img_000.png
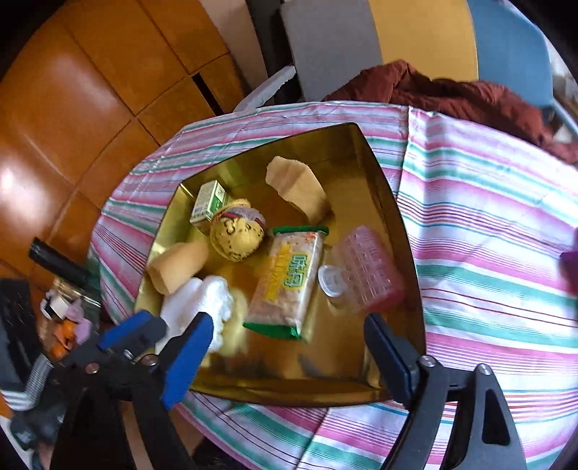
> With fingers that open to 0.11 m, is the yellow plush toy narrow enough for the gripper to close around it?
Yes
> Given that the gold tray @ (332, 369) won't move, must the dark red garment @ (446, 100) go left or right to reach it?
left
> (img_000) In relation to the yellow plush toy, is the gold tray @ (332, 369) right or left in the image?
right
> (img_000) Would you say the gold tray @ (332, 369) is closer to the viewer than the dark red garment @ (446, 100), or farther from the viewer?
closer
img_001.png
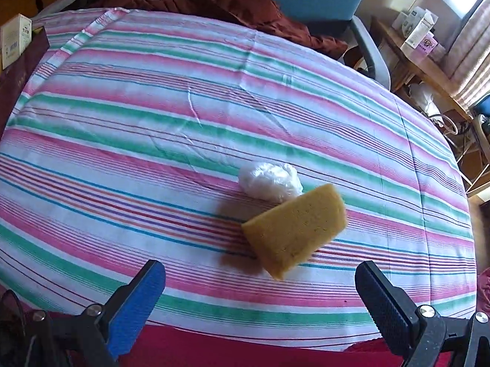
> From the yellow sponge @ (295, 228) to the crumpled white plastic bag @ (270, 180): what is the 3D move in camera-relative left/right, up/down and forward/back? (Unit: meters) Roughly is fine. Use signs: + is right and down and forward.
[-0.02, -0.04, +0.02]
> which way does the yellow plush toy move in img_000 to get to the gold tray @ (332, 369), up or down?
down
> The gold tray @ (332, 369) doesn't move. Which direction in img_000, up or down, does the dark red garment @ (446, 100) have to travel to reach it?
down
